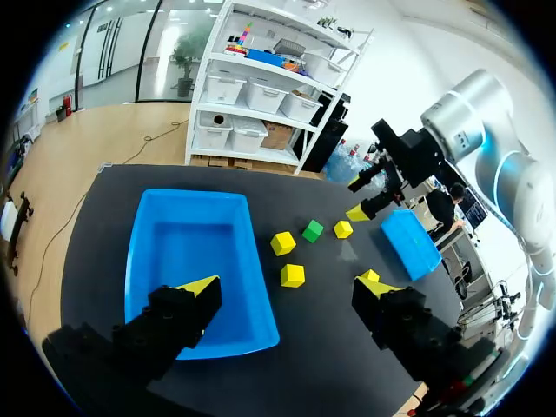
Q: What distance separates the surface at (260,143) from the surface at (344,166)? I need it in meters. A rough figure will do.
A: ~0.9m
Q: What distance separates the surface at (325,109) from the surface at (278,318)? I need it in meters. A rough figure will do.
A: ~1.8m
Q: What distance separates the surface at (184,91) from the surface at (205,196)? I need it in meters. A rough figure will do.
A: ~2.7m
